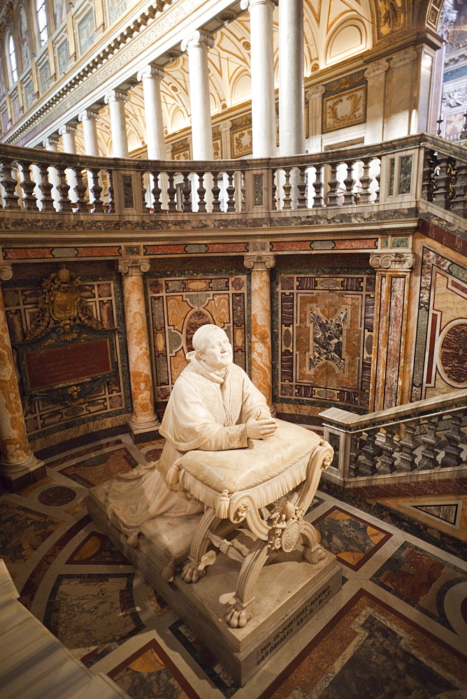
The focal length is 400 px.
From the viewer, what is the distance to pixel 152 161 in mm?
6395

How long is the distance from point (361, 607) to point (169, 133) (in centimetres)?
1836

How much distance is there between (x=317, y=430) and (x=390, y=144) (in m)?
4.74

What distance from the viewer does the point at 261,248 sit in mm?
6949

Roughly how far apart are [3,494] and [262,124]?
23.9 ft

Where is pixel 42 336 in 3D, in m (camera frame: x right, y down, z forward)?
(-3.02, -0.20, 6.39)

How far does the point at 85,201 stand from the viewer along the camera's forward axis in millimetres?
6074

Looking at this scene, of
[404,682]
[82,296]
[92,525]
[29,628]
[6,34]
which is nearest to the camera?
[29,628]

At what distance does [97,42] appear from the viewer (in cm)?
1202

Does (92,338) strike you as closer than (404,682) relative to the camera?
No

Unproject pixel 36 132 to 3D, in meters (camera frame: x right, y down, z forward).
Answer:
(-8.44, -9.31, 17.33)

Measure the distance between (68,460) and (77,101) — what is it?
1280cm

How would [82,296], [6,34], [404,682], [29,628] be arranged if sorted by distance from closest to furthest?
[29,628]
[404,682]
[82,296]
[6,34]

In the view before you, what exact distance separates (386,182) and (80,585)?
6159mm

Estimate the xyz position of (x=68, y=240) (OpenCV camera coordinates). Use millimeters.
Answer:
(-2426, -1602, 5957)

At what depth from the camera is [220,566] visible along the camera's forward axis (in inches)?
144

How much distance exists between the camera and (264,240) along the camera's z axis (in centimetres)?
689

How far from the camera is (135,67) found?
10.6m

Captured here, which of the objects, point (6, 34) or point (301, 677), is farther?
point (6, 34)

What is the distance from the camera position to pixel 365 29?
1019cm

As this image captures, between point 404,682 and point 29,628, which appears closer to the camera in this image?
point 29,628

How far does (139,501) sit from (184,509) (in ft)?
1.74

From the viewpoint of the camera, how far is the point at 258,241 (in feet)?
22.7
